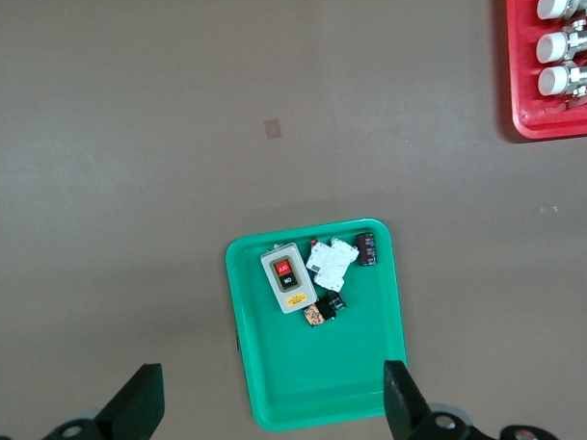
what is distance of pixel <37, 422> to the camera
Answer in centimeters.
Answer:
Depth: 64 centimeters.
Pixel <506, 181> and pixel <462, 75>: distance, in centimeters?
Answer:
That's roughly 19 centimeters.
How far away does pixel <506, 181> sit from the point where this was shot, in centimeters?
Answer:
It's roughly 61 centimeters from the lens.
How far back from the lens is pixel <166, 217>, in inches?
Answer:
About 24 inches from the camera.
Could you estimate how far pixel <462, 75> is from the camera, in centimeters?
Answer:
I'd say 59 centimeters.
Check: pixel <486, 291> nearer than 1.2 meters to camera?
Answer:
Yes.
